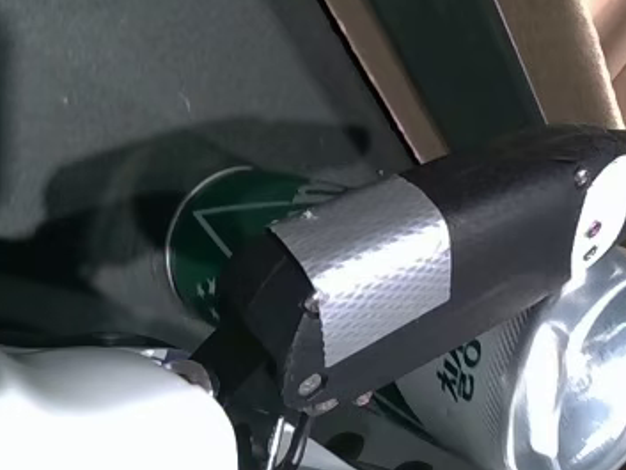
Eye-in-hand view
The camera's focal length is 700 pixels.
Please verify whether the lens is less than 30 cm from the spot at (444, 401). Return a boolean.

true

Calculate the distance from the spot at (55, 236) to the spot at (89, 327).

~2.8 cm

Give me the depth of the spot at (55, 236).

~19.3 cm

